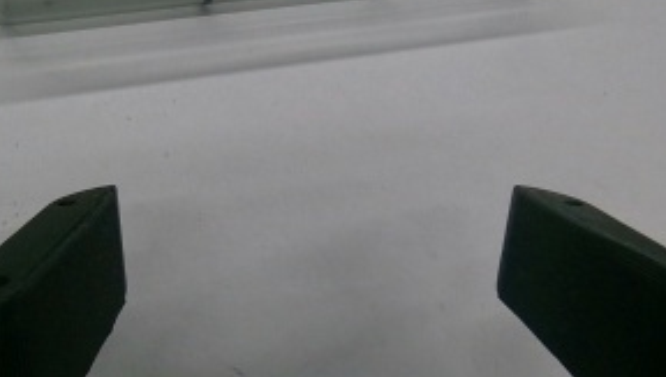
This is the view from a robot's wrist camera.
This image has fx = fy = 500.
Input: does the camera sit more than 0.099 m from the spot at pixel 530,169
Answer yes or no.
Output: yes
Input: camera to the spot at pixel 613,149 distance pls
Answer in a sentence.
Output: The spot at pixel 613,149 is at a depth of 0.165 m.
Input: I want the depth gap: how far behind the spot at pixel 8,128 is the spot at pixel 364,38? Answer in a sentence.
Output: The depth of the spot at pixel 364,38 exceeds that of the spot at pixel 8,128 by 0.041 m.
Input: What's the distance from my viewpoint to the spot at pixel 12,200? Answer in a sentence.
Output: Measured from the camera, the spot at pixel 12,200 is 0.117 m away.
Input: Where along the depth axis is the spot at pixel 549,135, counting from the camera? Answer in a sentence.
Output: The camera is separated from the spot at pixel 549,135 by 0.163 m.
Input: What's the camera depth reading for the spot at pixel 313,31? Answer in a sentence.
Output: The spot at pixel 313,31 lies at roughly 0.164 m from the camera.
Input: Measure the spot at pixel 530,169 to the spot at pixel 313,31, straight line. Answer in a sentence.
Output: A string stretched from the spot at pixel 530,169 to the spot at pixel 313,31 would measure 0.079 m.
